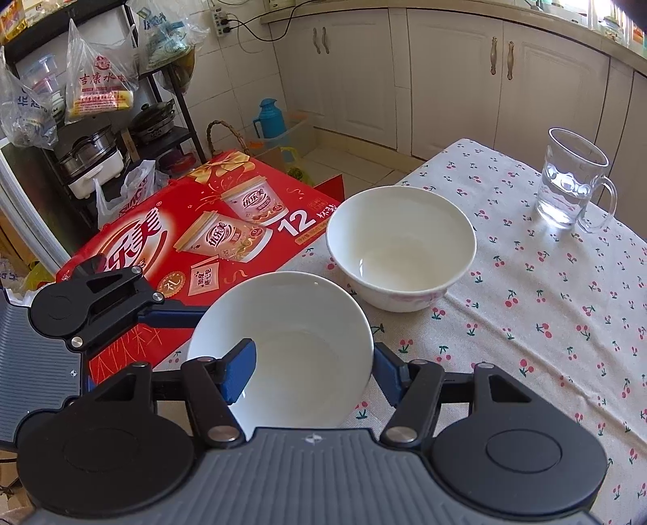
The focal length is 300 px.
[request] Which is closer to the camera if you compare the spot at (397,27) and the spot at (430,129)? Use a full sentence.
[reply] Comparing the spot at (397,27) and the spot at (430,129), the smaller distance from the camera belongs to the spot at (397,27).
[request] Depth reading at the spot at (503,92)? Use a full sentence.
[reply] The range from the camera to the spot at (503,92) is 72.0cm.
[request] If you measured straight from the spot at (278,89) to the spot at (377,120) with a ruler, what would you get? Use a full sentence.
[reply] A straight line from the spot at (278,89) to the spot at (377,120) would be 67.3cm long.
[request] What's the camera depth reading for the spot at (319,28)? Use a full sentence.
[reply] In camera coordinates, the spot at (319,28) has a depth of 104.1cm.
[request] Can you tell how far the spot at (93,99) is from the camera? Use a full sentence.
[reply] The z-distance from the camera to the spot at (93,99) is 64.9cm.
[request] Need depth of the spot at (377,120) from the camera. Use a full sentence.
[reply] In camera coordinates, the spot at (377,120) has a depth of 123.7cm.
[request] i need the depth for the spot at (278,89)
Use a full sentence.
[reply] From the lens, the spot at (278,89) is about 149.8cm away.
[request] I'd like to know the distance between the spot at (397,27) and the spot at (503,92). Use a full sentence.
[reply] The distance from the spot at (397,27) to the spot at (503,92) is 47.0cm.
